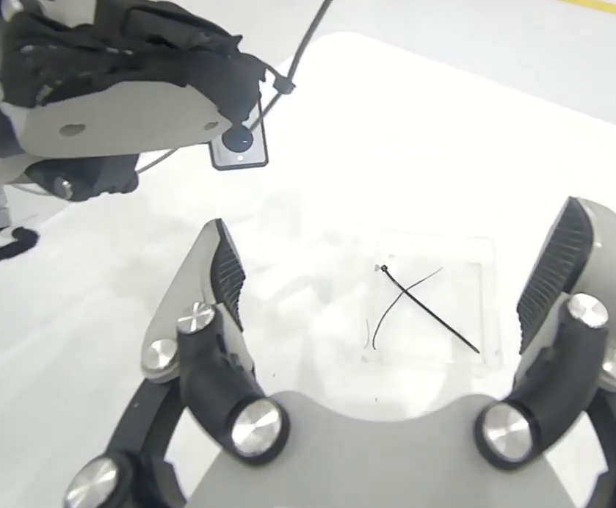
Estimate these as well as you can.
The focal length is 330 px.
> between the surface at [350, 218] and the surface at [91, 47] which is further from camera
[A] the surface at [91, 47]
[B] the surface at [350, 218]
[B] the surface at [350, 218]
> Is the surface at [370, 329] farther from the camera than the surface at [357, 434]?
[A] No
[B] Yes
[B] Yes
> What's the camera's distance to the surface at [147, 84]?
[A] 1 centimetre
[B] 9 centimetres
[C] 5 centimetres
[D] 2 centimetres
[B] 9 centimetres
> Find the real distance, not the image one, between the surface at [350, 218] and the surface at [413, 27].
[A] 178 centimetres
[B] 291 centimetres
[A] 178 centimetres
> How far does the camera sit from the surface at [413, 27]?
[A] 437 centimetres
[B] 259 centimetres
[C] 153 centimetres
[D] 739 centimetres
[C] 153 centimetres
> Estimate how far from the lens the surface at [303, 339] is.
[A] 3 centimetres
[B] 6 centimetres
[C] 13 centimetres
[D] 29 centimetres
[D] 29 centimetres
